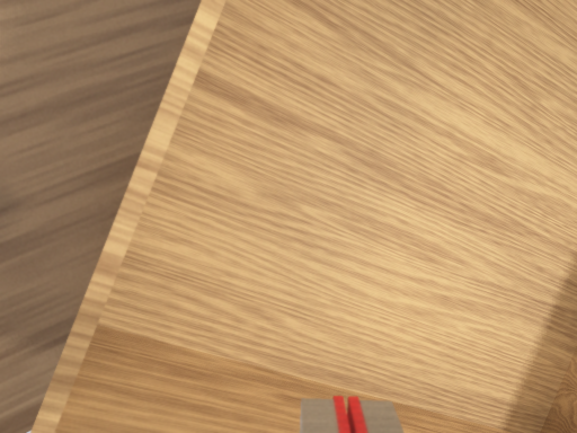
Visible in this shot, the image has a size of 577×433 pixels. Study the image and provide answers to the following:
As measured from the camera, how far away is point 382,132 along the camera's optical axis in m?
0.193

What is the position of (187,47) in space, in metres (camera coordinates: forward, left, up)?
(0.099, 0.024, 0.040)

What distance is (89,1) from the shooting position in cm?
15.4

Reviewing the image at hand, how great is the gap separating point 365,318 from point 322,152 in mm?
84

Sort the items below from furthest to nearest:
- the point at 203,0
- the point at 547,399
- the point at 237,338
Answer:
the point at 547,399, the point at 237,338, the point at 203,0

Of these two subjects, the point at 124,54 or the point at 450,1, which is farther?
the point at 450,1

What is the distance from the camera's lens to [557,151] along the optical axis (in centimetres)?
22.4

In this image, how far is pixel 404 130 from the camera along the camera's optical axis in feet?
0.643

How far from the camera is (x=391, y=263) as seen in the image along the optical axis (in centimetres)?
20.4

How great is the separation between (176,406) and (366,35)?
166 mm

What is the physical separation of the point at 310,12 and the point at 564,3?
0.138 meters

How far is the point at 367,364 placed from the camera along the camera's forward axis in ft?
0.683

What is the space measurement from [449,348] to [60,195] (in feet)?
0.656

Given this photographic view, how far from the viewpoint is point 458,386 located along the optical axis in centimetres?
22.7

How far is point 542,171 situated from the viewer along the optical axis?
22.3 cm

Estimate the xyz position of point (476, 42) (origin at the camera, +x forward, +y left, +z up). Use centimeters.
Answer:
(20.1, -9.0, 8.4)

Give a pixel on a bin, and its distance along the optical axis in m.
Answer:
(344, 227), 0.194 m

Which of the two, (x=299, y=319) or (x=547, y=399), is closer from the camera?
(x=299, y=319)
